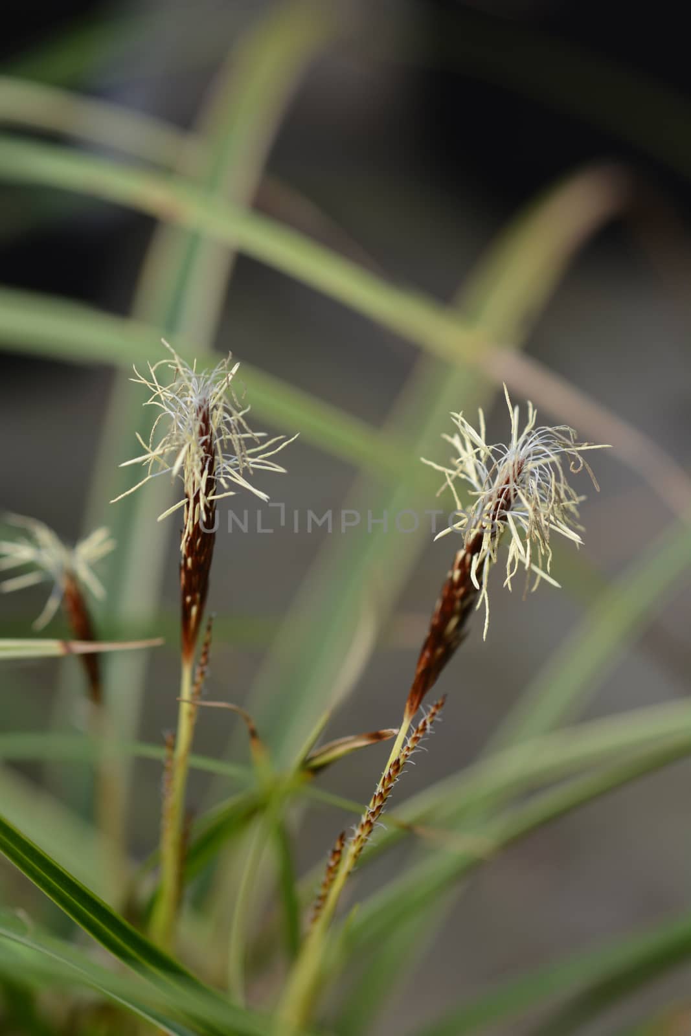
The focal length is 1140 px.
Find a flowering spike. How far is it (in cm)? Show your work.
Pixel: (199, 461)
Edges: (190, 657), (196, 368)
Apparent size = √((196 − 190)² + (657 − 368)²) = 289 px
Physical size ≈ 1.9 cm
Distance = focal length × physical size / apparent size = 1140 × 1.9 / 289 = 7.5 cm
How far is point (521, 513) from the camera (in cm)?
7.3
